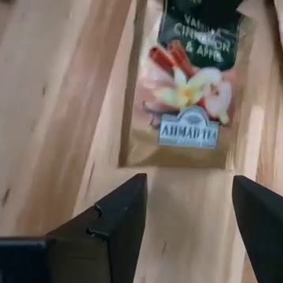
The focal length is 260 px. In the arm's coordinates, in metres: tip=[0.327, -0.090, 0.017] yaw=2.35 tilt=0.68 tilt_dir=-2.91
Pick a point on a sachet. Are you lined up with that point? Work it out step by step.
Sachet: at (185, 94)
Where the gripper would land if lowered vertically: (182, 189)
Error right in the picture: about -0.007 m
Error up in the picture: about 0.040 m
Picture right, in the arm's axes = (cos(yaw), sin(yaw)) = (cos(2.35), sin(2.35)) = (-0.703, 0.711)
Picture up, in the arm's axes = (-sin(yaw), cos(yaw)) = (-0.711, -0.703)
Move = error right * picture right + error up * picture up = -0.007 * (-0.703, 0.711) + 0.040 * (-0.711, -0.703) = (-0.024, -0.033) m
Target = tip + move = (0.327, -0.090) + (-0.024, -0.033) = (0.303, -0.123) m
Distance to move = sqrt((-0.024)^2 + (-0.033)^2) = 0.041 m
Lined up (within 0.02 m)? 0.041 >= 0.02, so no
